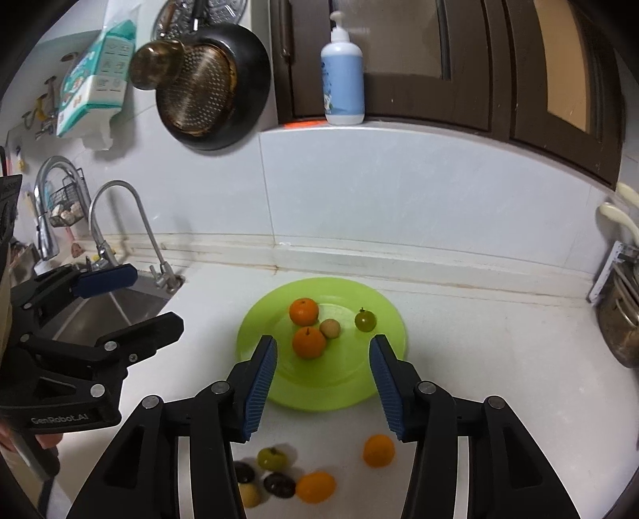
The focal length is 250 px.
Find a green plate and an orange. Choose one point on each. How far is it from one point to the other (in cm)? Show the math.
Green plate: pixel (334, 381), depth ≈ 26.8 cm
Orange: pixel (309, 341), depth ≈ 28.2 cm
Difference in the image plane ≈ 5.4 cm
Depth difference = 28.2 − 26.8 = 1.4 cm
Total distance = √(difference in the image plane² + depth difference²) = √(5.4² + 1.4²) = 5.6 cm
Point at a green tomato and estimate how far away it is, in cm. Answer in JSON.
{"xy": [274, 460], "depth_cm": 17.9}
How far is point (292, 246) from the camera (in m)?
0.437
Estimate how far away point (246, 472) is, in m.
0.168
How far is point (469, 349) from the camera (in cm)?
28.8
